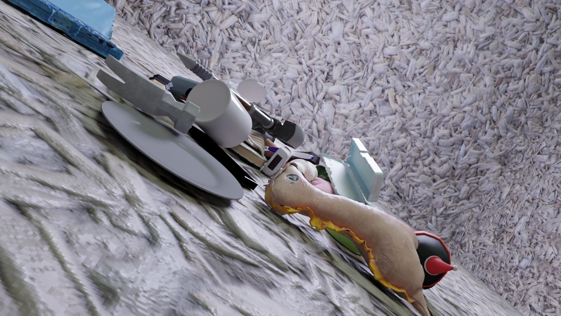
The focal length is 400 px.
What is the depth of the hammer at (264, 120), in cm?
75.5
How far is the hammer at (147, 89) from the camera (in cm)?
63.6
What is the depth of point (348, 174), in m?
0.82
